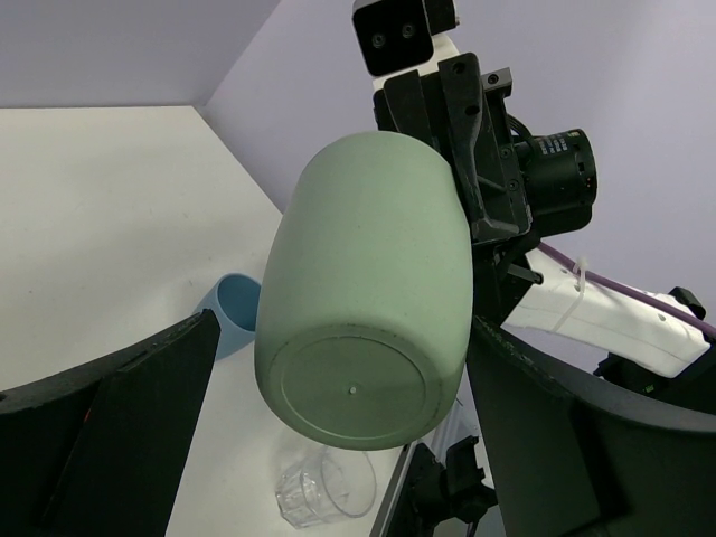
> For the pale green cup at pixel (366, 299) and the light blue cup at pixel (232, 299) to be equally far from the camera by moving only the light blue cup at pixel (232, 299), should the light blue cup at pixel (232, 299) go toward the camera or away from the camera? Format: JSON
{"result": "toward the camera"}
> If the photo were rotated 180 degrees, which side would the light blue cup at pixel (232, 299) end up on, right or left? Format: JSON
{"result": "right"}
> Which way does the light blue cup at pixel (232, 299) slide in the picture if it's pulled toward the pale green cup at pixel (366, 299), right or left? Format: JSON
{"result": "right"}
